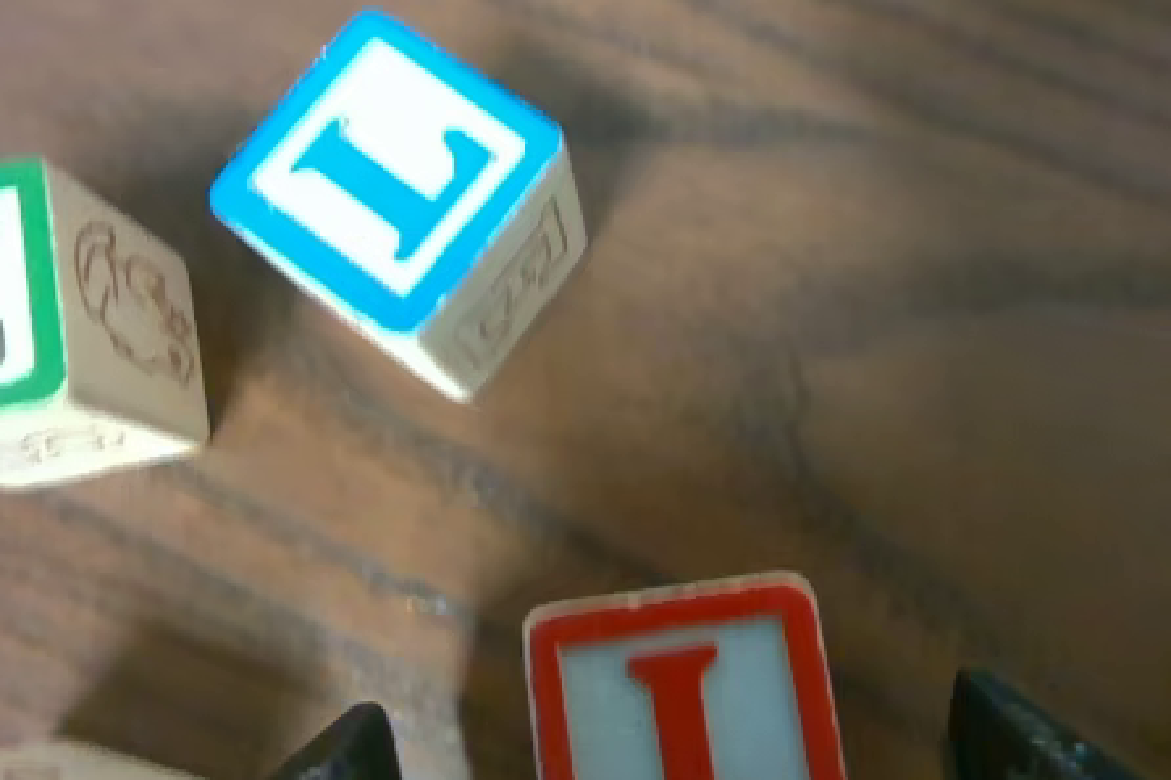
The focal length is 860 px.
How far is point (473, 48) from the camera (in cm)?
13.2
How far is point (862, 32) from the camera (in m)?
0.132
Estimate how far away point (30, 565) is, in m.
0.118
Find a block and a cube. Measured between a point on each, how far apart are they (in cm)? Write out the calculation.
Block: pixel (397, 182), depth: about 9.5 cm
Cube: pixel (6, 350), depth: about 9.2 cm
Gap across the image: about 4.6 cm
Depth gap = 9.5 - 9.2 = 0.3 cm
Distance = sqrt(gap across the image^2 + depth gap^2) = sqrt(4.6^2 + 0.3^2) = 4.6 cm
